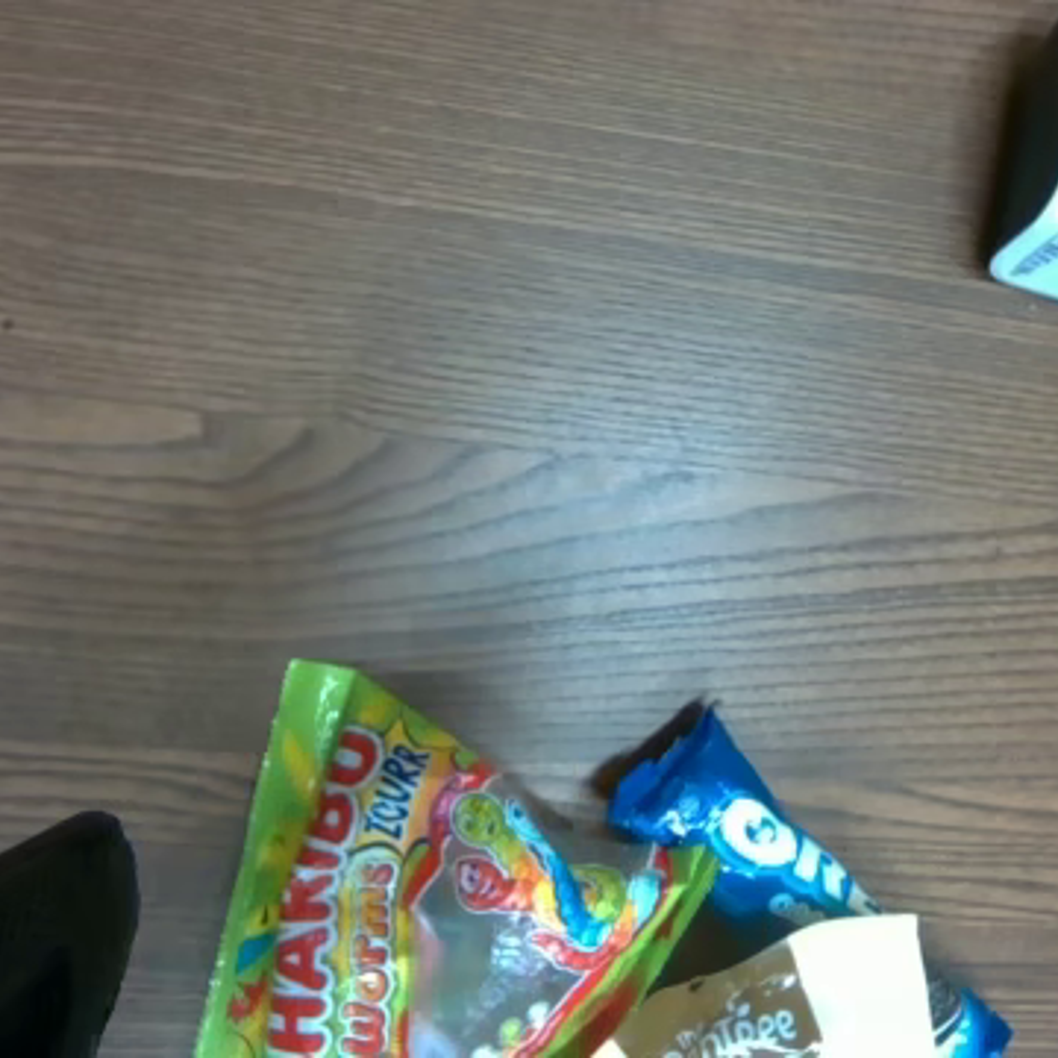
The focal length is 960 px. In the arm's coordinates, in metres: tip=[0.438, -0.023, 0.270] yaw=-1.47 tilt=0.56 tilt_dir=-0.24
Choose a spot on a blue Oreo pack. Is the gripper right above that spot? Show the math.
Blue Oreo pack: at (695, 797)
Going straight down, the gripper lands at: (471, 663)
Gap right in the image ≈ 0.080 m
Gap up in the image ≈ -0.046 m
Image right, in the arm's axes = (cos(yaw), sin(yaw)) = (cos(-1.47), sin(-1.47)) = (0.101, -0.995)
Image up, in the arm's axes = (-sin(yaw), cos(yaw)) = (0.995, 0.101)
Move = gap right * image right + gap up * image up = 0.080 * (0.101, -0.995) + (-0.046) * (0.995, 0.101) = (-0.038, -0.084) m
Goal = tip + move = (0.438, -0.023) + (-0.038, -0.084) = (0.400, -0.107) m
Distance to move = sqrt((-0.038)^2 + (-0.084)^2) = 0.092 m
Lined up (within 0.02 m)? 0.092 >= 0.02, so no
